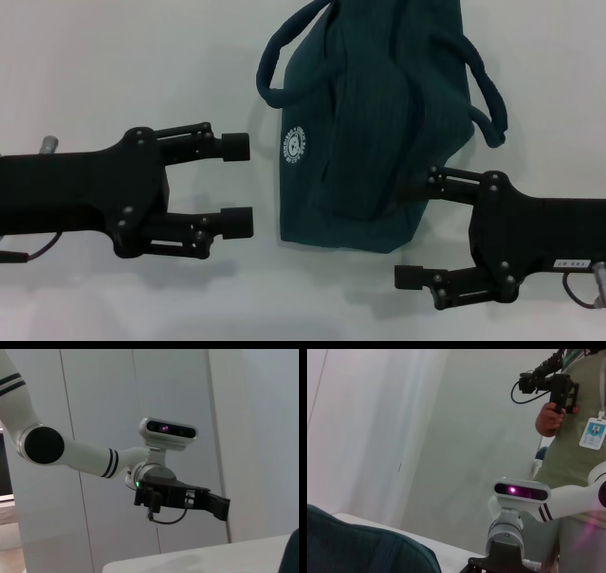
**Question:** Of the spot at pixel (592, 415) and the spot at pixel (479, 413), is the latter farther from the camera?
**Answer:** Yes

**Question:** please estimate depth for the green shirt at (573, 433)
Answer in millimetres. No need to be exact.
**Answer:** 894 millimeters

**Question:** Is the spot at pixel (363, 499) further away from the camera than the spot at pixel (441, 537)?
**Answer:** No

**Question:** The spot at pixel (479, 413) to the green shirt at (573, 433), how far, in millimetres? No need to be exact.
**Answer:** 825 millimeters

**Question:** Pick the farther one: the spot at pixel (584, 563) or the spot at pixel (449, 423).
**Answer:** The spot at pixel (449, 423)

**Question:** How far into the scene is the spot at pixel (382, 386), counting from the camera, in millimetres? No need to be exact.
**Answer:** 886 millimeters

